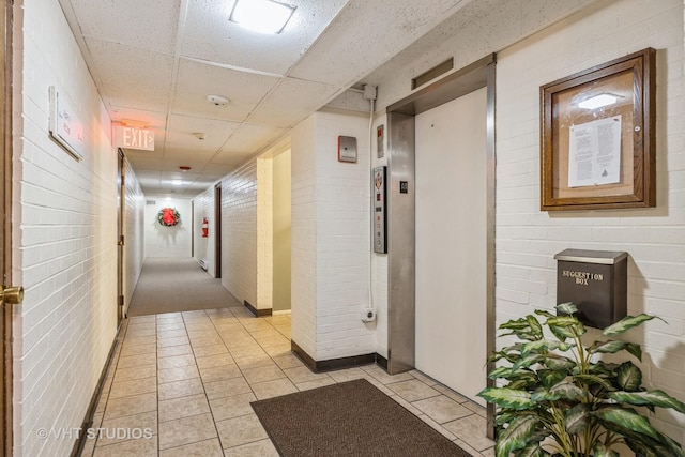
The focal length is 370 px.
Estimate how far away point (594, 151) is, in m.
1.663
